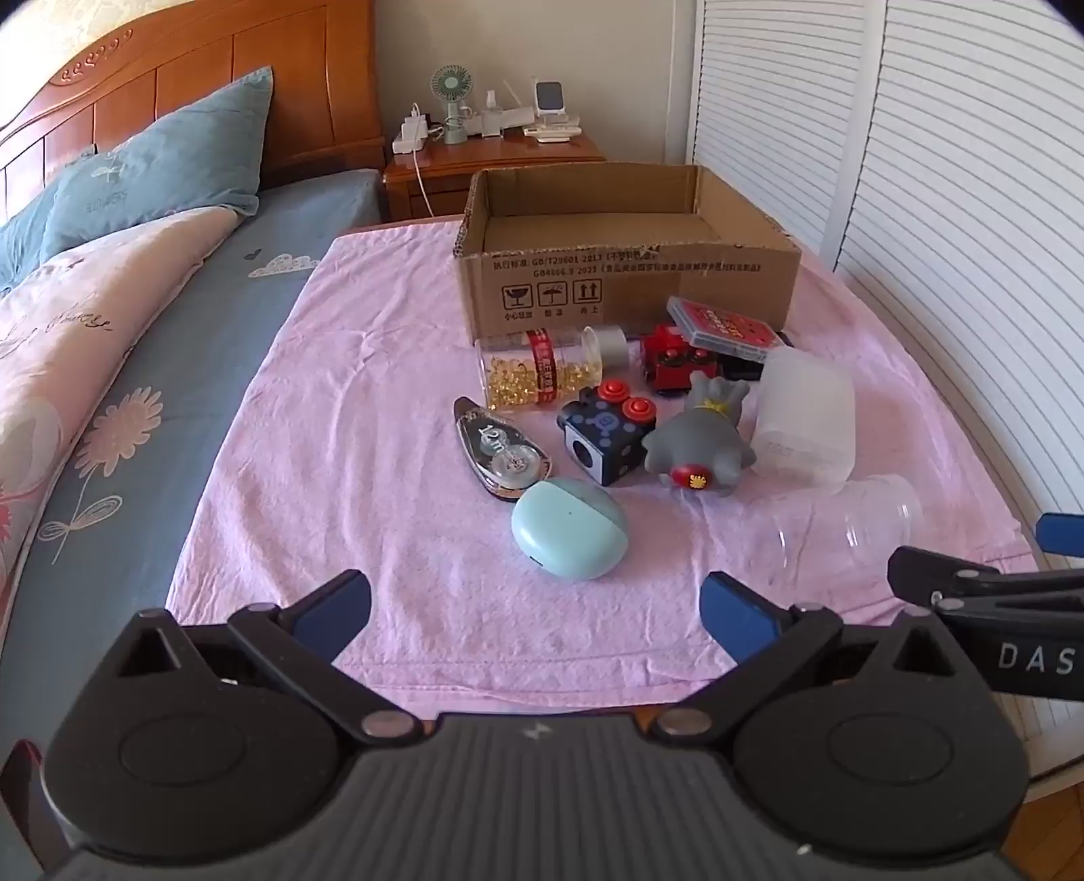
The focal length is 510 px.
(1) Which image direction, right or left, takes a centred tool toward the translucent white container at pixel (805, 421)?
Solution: right
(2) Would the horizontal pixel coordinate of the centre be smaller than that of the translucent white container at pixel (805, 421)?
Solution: yes
